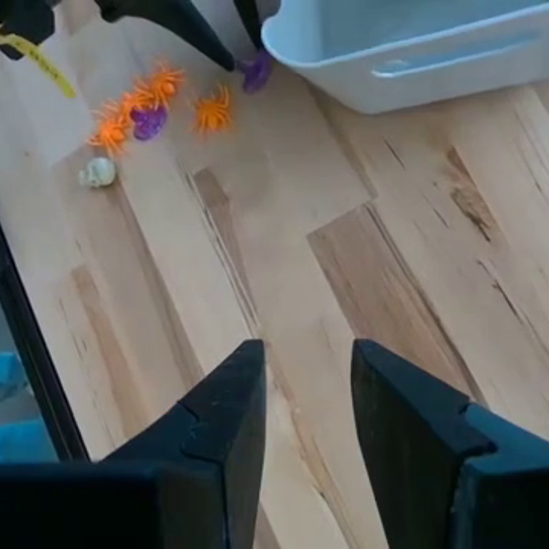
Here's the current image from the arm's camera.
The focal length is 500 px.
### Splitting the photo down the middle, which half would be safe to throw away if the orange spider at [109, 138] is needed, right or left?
Right.

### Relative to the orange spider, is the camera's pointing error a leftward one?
No.

